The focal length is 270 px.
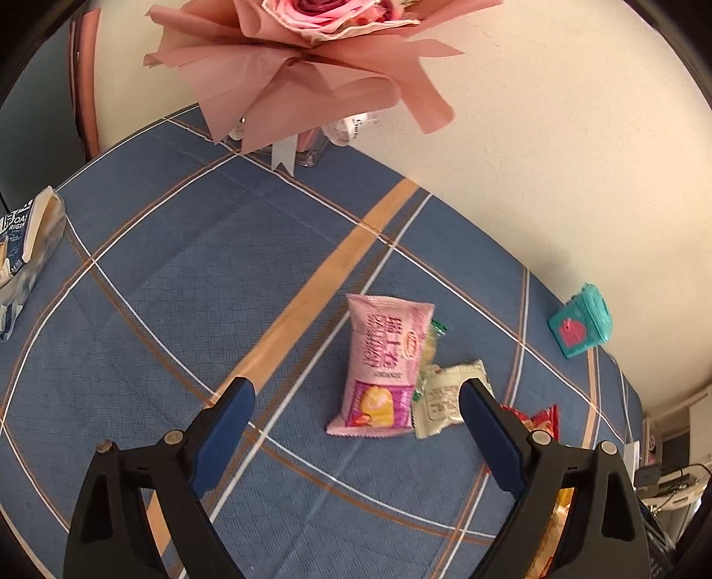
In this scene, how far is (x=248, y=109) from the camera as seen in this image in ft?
0.621

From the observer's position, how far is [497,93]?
0.740 ft

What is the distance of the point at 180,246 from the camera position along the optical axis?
0.690 feet

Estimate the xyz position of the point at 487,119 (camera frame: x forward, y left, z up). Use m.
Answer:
(0.259, -0.169, 0.239)

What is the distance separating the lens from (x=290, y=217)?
265 mm

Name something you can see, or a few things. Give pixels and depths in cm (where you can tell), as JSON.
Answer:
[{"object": "pink snack pack", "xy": [383, 370], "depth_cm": 17.2}, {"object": "cream pack", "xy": [445, 399], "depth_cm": 20.9}, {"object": "vase", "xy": [312, 76], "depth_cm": 16.4}, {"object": "blue-white carton", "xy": [22, 250]}]

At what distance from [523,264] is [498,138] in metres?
0.202

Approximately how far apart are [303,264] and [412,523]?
9.58 inches

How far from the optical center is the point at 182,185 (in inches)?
9.51

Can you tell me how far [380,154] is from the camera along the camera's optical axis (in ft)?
1.188

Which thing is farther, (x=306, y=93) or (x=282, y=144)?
(x=282, y=144)

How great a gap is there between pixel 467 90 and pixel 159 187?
38.8 centimetres

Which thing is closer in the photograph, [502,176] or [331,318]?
[331,318]

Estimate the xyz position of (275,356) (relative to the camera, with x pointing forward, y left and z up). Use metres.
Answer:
(0.198, 0.059, -0.038)

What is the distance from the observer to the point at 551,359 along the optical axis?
297 millimetres

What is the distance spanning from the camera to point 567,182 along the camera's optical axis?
0.257 meters

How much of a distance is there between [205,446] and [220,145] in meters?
0.368

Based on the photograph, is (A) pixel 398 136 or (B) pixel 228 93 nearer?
(B) pixel 228 93
